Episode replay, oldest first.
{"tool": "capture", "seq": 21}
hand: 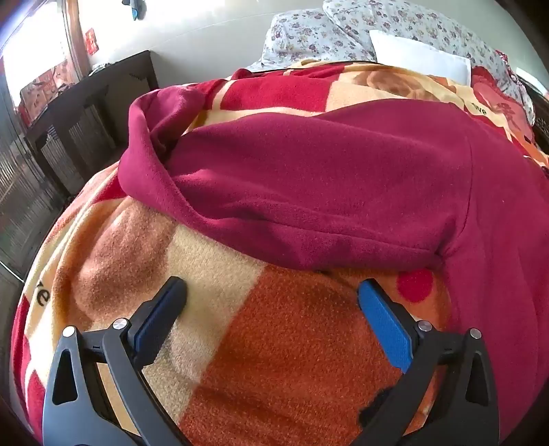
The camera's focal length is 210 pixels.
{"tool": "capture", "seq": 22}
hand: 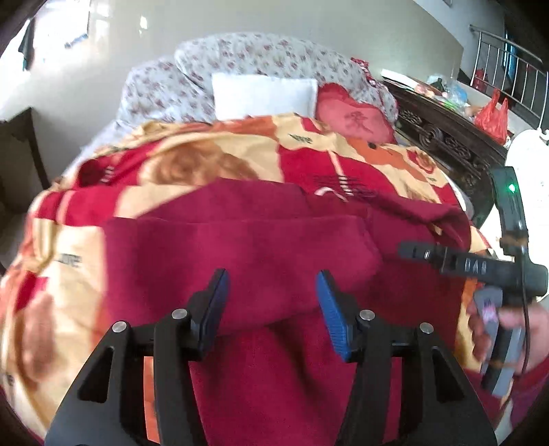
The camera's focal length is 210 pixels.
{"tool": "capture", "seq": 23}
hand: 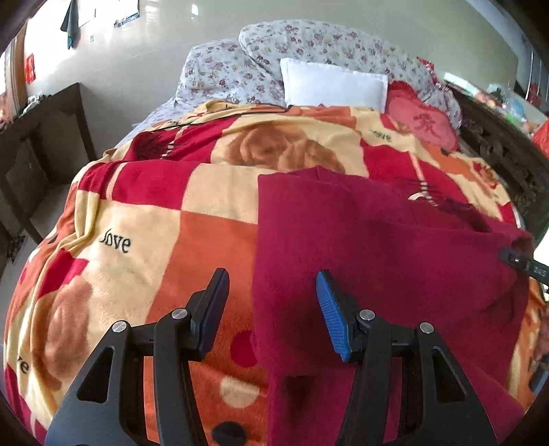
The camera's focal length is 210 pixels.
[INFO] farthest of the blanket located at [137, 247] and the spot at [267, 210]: blanket located at [137, 247]
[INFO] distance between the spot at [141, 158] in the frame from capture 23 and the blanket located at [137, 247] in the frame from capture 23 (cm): 21
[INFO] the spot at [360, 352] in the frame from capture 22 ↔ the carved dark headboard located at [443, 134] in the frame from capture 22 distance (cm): 129
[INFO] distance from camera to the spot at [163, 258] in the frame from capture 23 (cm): 19
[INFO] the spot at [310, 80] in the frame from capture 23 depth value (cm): 58
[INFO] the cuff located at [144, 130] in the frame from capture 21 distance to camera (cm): 11
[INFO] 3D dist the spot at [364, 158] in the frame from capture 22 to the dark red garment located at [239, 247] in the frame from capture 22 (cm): 47
